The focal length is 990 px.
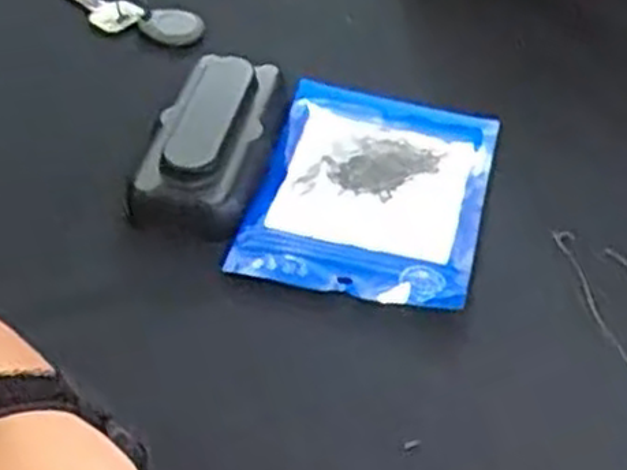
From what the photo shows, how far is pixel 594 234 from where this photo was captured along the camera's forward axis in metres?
0.433

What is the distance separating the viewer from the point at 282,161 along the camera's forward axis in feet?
1.491

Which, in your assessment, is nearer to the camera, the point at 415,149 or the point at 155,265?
the point at 155,265

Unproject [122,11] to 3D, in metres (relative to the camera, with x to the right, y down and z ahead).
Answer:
(-0.105, -0.122, 0.545)

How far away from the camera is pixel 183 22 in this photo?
21.52 inches

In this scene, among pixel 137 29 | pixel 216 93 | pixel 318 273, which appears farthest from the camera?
pixel 137 29

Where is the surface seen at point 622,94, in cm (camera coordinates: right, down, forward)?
(14.7, -6.6, 48.0)

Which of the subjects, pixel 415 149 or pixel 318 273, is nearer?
pixel 318 273

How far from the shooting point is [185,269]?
1.363ft

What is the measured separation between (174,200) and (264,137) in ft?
0.200

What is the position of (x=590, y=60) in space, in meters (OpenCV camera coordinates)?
(0.135, -0.084, 0.490)

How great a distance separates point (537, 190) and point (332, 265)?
0.109 metres

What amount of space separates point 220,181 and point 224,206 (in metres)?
0.011

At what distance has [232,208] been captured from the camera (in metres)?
0.425

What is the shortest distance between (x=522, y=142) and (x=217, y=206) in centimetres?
15.4

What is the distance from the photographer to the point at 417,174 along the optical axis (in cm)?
45.9

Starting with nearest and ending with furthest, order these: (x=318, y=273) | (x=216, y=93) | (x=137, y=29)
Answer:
(x=318, y=273) → (x=216, y=93) → (x=137, y=29)

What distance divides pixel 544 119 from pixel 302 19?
18.8 centimetres

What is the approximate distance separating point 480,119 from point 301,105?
0.283 ft

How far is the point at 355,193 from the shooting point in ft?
1.474

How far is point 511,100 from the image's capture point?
0.490m

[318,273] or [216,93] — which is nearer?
[318,273]
